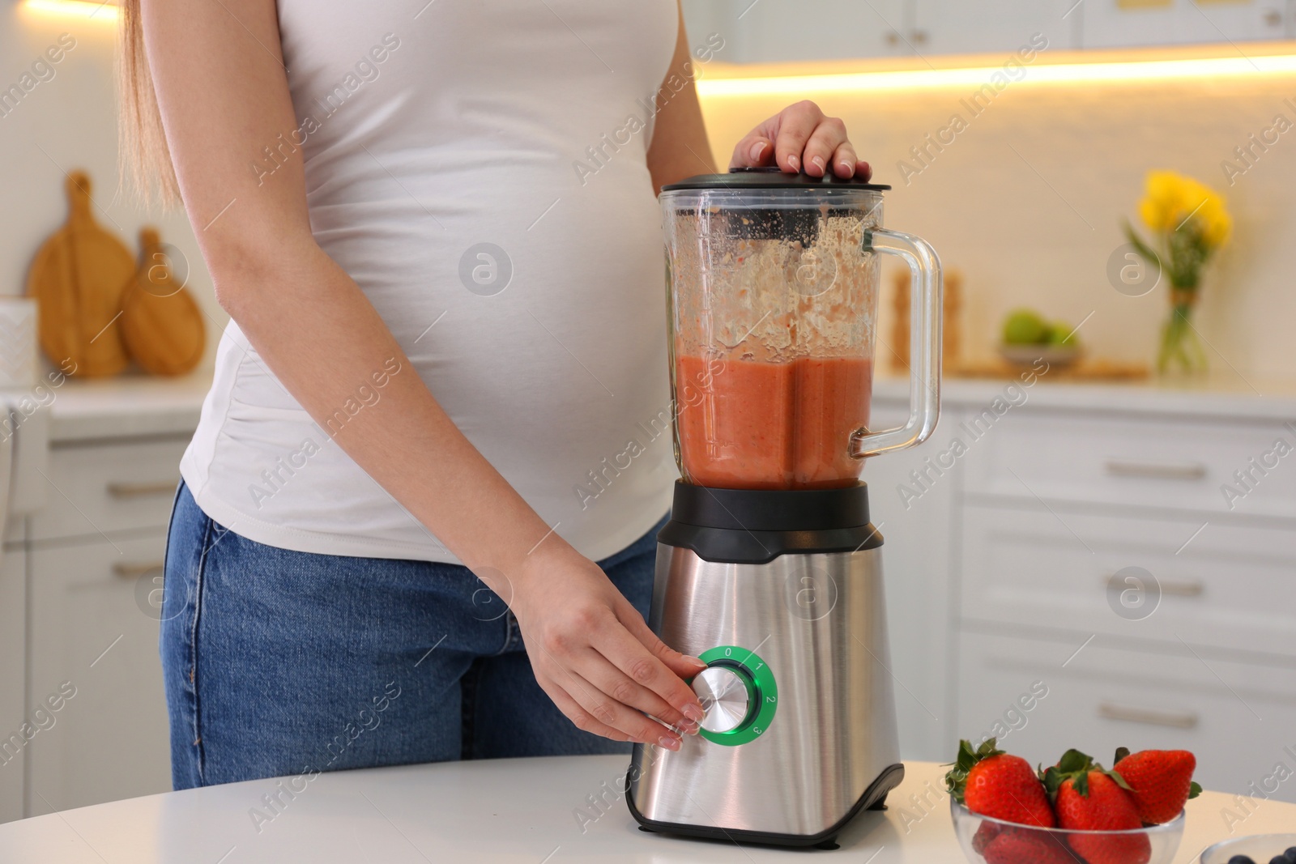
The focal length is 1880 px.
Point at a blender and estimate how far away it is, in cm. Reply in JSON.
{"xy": [782, 505], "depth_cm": 107.1}
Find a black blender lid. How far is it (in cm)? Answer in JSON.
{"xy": [770, 179], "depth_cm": 108.3}
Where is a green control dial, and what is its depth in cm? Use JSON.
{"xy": [735, 695], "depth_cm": 106.6}
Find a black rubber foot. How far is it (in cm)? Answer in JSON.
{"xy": [766, 838], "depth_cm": 106.6}
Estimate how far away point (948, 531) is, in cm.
275.4
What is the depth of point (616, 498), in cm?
128.8
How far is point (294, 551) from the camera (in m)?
1.192
